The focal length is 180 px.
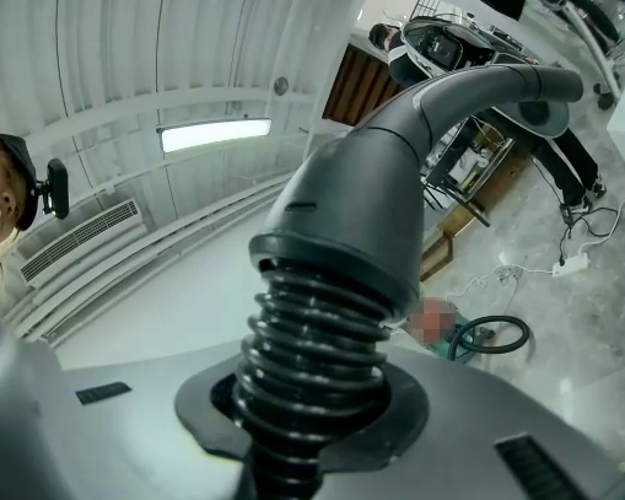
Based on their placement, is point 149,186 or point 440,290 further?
point 440,290

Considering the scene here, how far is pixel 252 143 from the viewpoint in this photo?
2160mm

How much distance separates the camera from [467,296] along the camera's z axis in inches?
51.46

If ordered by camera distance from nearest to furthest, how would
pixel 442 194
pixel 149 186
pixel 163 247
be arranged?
pixel 149 186 → pixel 163 247 → pixel 442 194

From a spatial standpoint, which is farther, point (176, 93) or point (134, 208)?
point (134, 208)

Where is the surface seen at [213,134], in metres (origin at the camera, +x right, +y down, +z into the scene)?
(-0.858, -0.997, 1.320)

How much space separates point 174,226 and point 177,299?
76.3cm

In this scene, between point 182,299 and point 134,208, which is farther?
point 182,299

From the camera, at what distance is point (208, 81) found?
3.851 ft

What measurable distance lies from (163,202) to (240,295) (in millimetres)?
1348

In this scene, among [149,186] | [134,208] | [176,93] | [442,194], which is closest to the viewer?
[176,93]

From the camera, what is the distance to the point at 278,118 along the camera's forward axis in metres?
2.206

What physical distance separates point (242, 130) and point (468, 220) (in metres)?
2.840

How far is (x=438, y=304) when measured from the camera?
1.013 metres

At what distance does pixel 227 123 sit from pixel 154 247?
142.6cm

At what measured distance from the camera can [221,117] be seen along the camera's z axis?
5.105 feet

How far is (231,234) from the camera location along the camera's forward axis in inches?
94.33

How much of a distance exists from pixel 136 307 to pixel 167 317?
38.2 centimetres

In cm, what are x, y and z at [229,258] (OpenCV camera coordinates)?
(-102.3, 11.2, 215.9)

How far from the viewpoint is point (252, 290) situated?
201.1 centimetres

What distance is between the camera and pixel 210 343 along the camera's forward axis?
154.3 centimetres

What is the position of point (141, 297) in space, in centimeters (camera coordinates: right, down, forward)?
(-180.6, 53.4, 152.2)

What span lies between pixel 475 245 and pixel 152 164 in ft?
10.904
